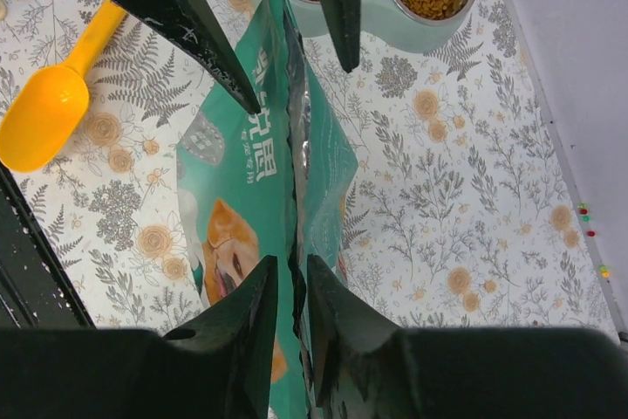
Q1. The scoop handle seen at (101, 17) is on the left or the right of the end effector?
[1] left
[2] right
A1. 1

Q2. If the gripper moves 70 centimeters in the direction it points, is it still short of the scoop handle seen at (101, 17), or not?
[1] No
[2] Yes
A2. 1

